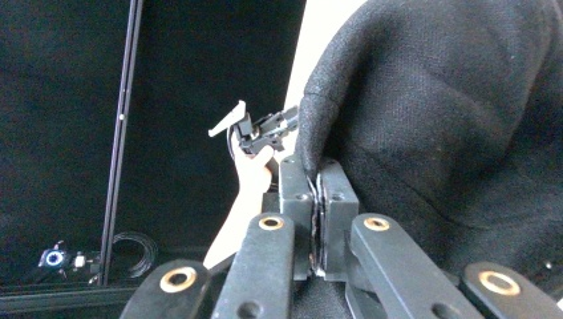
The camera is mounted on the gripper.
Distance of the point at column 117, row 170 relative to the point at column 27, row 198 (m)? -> 0.359 meters.
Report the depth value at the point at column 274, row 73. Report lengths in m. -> 1.383 meters.
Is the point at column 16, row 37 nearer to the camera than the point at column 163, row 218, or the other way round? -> The point at column 16, row 37.
